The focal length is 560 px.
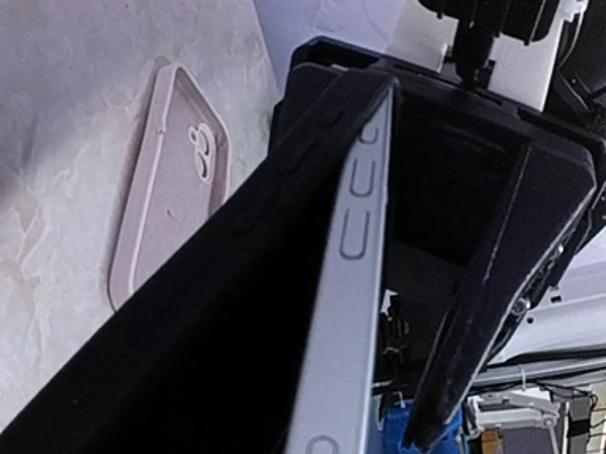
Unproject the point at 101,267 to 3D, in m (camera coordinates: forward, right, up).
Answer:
(0.220, -0.083, -0.016)

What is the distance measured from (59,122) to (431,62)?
0.470 feet

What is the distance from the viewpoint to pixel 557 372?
0.70 metres

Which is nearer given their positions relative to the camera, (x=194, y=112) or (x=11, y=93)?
(x=11, y=93)

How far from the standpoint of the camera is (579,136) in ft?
0.48

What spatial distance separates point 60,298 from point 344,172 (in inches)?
5.63

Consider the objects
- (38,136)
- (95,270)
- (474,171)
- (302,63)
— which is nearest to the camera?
(474,171)

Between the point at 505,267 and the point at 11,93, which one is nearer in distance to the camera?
the point at 505,267

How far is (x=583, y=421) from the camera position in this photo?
739 millimetres

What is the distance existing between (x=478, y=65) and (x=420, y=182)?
0.04 meters

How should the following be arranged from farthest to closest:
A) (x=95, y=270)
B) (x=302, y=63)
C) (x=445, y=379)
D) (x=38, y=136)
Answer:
(x=95, y=270), (x=38, y=136), (x=302, y=63), (x=445, y=379)

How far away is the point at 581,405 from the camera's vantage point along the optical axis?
0.73m

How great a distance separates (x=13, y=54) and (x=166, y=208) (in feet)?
0.38

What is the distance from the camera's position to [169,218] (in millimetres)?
276

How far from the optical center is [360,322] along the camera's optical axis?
0.06m

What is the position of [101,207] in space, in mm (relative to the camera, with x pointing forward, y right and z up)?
(227, -85, 9)

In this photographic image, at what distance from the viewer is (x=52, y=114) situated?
20.2 centimetres

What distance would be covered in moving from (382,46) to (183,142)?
13.42 inches

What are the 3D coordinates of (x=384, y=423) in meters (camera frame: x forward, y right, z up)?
(0.744, 0.114, -0.275)

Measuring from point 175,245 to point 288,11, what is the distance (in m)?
0.37

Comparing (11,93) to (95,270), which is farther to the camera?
(95,270)

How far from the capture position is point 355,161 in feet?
0.31

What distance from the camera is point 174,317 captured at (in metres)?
0.07
